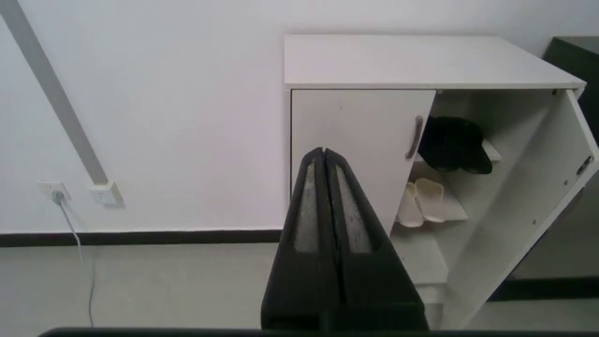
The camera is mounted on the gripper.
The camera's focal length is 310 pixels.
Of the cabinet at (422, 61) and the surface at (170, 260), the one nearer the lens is the cabinet at (422, 61).
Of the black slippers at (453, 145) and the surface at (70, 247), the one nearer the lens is the black slippers at (453, 145).
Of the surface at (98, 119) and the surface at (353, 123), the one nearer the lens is the surface at (353, 123).
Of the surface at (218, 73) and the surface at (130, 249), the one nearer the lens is the surface at (218, 73).
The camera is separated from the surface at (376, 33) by 77 centimeters.
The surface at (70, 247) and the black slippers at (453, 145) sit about 143 centimeters from each other.
